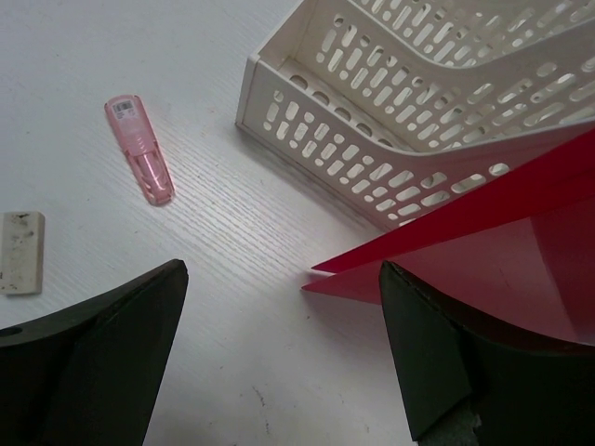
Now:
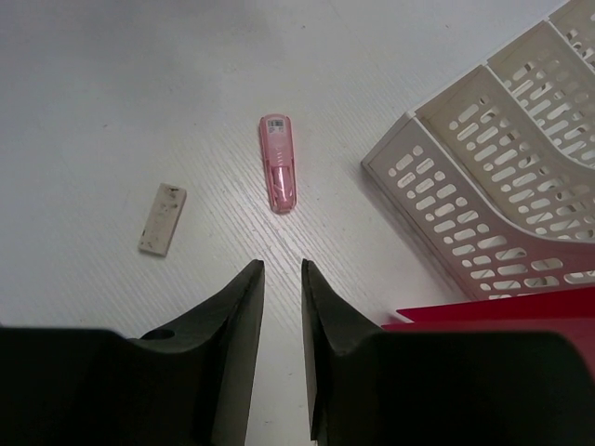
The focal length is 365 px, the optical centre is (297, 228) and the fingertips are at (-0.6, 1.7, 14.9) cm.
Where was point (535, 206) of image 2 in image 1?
[421, 121]
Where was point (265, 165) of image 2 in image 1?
[126, 157]
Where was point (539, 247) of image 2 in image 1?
[421, 165]
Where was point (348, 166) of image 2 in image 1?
[222, 131]
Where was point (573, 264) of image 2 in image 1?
[454, 173]
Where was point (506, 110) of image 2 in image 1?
[361, 27]
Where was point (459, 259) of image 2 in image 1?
[361, 196]
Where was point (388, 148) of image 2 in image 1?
[251, 101]
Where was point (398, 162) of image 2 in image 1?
[267, 113]
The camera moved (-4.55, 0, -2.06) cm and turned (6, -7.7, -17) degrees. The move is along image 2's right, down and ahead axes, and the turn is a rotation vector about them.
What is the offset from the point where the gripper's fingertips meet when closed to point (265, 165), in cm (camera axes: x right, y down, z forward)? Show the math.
In image 1: (126, 157)
Lens distortion: small
With the camera's turn undone = (126, 157) rotated by (-6, 7.7, 17) degrees = (205, 161)
Shift in x = 205 - 265 = -60 px
Pixels from centre = 205 - 297 = -92 px
Depth = (focal length * move right - pixels from centre * move ahead) / shift = (365 * (-4.55) - (-92) * (-2.06)) / (-60) = (-1660.75 - 189.52) / (-60) = -1850.27 / (-60) = 30.8 cm
Right of the camera = (x - centre x) * depth / focal length = (265 - 297) * 30.8 / 365 = -2.7 cm
Down from the camera = (y - centre y) * depth / focal length = (165 - 228) * 30.8 / 365 = -5.3 cm
Offset = (right, down, depth) - fingertips = (-2.7, -5.3, 30.8) - (-0.6, 1.7, 14.9) = (-2.1, -7.0, 15.9) cm
Between the fingers? no
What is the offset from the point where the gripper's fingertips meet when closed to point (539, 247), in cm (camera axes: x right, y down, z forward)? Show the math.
In image 1: (421, 165)
Lens distortion: small
With the camera's turn undone = (421, 165) rotated by (-6, 7.7, 17) degrees = (485, 249)
Shift in x = 485 - 539 = -54 px
Pixels from centre = 485 - 297 = 188 px
Depth = (focal length * move right - pixels from centre * move ahead) / shift = (365 * (-4.55) - 188 * (-2.06)) / (-54) = (-1660.75 - (-387.28)) / (-54) = -1273.47 / (-54) = 23.6 cm
Right of the camera ~ 15.9 cm
Down from the camera ~ 1.2 cm
Offset = (right, down, depth) - fingertips = (15.9, 1.2, 23.6) - (-0.6, 1.7, 14.9) = (16.5, -0.5, 8.7) cm
Between the fingers? no
